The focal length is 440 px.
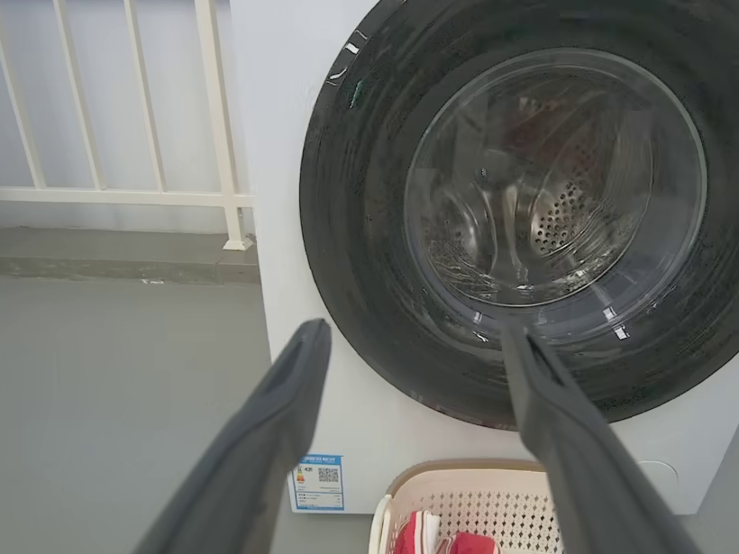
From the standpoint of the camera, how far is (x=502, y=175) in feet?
1.417

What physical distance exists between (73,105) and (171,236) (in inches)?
16.27

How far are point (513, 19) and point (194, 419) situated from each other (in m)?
0.791

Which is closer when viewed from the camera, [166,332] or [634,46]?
[634,46]

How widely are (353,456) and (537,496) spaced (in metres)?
0.235

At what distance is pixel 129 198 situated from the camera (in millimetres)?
1282

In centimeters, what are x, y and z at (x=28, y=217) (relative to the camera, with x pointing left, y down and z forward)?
(101.5, -18.0, 142.1)

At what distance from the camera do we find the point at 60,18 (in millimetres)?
1072

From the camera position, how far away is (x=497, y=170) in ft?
1.409

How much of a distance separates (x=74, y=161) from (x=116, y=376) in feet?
2.199

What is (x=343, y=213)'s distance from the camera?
39.8cm

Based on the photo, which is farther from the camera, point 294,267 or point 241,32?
point 294,267

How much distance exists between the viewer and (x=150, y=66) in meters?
1.142

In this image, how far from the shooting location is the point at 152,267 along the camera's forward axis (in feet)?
4.183

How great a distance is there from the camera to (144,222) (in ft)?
4.601

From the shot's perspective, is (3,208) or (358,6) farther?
(3,208)

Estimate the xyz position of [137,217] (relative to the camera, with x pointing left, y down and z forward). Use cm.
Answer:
(68.7, -17.9, 139.9)

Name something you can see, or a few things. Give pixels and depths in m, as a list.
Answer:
- big white washing machine (267, 117): 0.390 m
- low grey kerb (60, 252): 1.318 m
